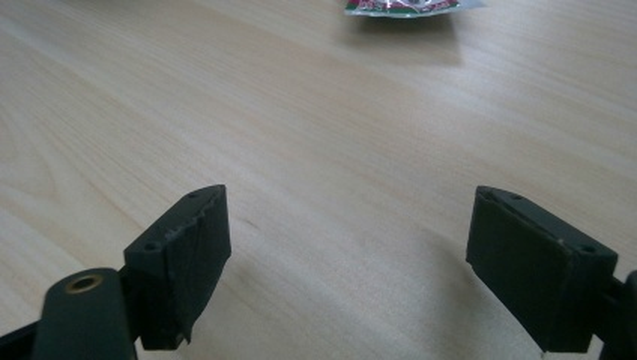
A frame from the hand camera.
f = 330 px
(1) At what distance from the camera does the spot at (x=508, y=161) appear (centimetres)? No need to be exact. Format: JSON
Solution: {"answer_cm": 13}
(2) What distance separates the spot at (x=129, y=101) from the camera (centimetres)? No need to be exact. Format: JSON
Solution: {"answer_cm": 15}
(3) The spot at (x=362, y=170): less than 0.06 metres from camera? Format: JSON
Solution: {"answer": false}
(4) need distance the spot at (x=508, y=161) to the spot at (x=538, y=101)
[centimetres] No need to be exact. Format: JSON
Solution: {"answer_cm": 4}
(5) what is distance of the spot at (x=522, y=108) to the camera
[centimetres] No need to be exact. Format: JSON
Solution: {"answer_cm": 15}
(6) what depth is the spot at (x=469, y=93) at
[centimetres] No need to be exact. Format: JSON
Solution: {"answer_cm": 15}
